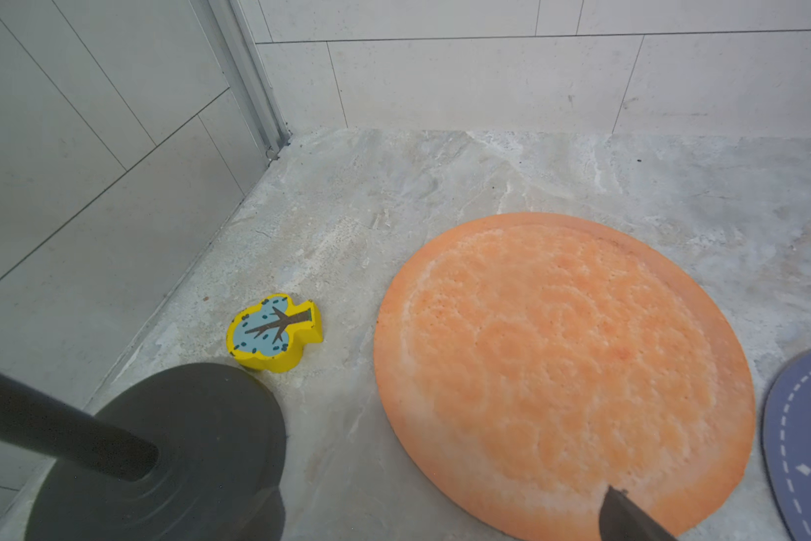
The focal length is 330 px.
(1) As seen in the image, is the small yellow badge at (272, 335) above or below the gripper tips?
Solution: above
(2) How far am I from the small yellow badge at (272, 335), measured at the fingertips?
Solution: 14.8 cm
